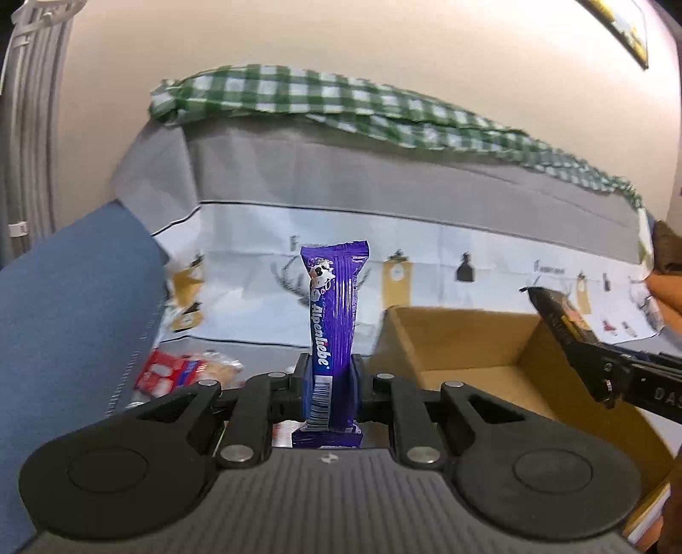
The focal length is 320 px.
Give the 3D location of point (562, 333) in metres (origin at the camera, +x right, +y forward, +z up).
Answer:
(0.155, 0.170, -0.032)

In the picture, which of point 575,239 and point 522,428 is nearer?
point 522,428

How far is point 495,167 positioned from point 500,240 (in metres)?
0.18

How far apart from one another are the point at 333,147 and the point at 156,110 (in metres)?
0.34

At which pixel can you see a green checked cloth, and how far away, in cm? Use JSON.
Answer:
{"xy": [341, 102], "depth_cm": 52.6}

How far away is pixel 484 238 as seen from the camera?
66.3 centimetres

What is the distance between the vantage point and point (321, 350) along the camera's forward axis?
0.462 feet

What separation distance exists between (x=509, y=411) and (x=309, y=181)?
552mm

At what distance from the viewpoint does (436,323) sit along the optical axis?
386mm

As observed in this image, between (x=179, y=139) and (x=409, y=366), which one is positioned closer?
(x=409, y=366)

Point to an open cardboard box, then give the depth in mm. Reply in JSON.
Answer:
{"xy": [464, 341], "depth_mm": 410}

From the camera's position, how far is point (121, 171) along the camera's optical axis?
0.46m

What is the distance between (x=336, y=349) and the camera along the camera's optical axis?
14.2cm

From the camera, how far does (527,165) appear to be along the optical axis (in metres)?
0.65

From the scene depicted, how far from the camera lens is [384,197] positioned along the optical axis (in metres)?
0.60

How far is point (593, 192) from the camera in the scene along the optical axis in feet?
2.37

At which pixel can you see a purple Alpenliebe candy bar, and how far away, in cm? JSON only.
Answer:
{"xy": [335, 323], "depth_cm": 14.7}

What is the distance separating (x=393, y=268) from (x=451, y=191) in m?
0.22

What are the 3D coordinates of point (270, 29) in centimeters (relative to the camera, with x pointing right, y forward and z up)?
(-14.6, 55.7, 60.4)

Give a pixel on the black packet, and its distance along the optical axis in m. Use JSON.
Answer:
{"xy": [559, 315], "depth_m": 0.176}

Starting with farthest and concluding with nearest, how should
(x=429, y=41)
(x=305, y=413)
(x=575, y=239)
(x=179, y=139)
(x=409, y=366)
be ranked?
1. (x=575, y=239)
2. (x=429, y=41)
3. (x=179, y=139)
4. (x=409, y=366)
5. (x=305, y=413)
